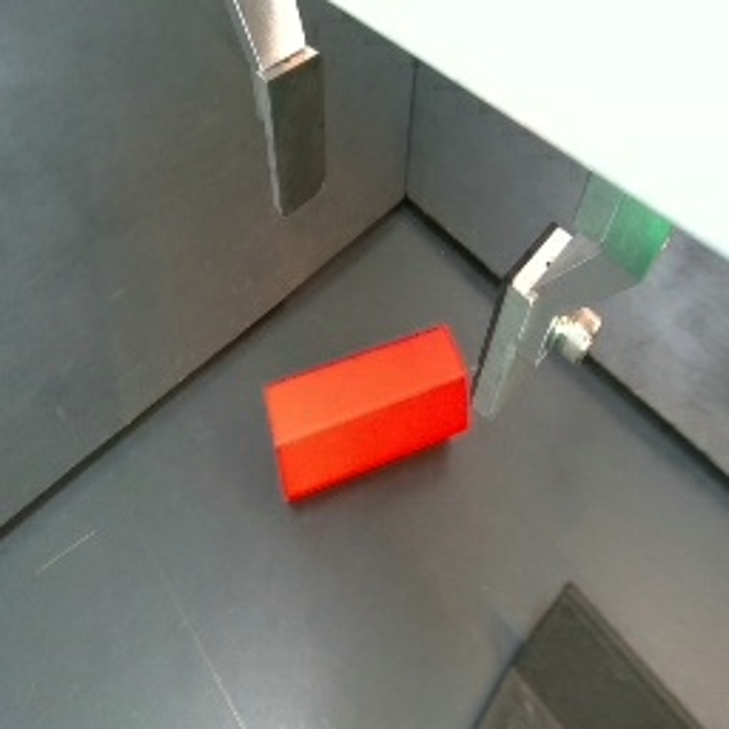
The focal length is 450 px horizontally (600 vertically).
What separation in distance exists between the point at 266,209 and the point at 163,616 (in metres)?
0.19

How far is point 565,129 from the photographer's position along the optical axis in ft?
0.23

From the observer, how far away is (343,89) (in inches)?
12.24

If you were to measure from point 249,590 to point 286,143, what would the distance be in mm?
160

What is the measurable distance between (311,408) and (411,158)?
0.649ft

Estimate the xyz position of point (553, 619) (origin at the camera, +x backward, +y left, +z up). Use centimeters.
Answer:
(-19.3, -8.7, -8.3)

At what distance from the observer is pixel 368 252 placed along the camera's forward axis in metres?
0.33

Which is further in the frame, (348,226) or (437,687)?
(348,226)

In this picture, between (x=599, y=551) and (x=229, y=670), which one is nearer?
(x=229, y=670)

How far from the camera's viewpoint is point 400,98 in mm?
337

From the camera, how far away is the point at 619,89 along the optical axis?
0.06 m

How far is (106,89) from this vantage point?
237mm

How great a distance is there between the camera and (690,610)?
22.3cm

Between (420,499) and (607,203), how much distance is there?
17.5 cm

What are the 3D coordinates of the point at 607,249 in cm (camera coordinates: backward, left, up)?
(-9.4, -5.4, 1.9)

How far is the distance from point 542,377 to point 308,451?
0.16 meters

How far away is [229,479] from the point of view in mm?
248

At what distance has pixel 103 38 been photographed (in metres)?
0.23

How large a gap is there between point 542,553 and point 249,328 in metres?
0.20

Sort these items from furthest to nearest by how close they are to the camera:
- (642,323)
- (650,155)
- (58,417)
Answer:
(642,323)
(58,417)
(650,155)

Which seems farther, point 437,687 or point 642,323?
point 642,323

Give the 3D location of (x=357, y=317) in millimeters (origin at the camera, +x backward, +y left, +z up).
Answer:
(-303, -1, 26)

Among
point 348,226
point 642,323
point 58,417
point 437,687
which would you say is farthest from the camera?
point 348,226
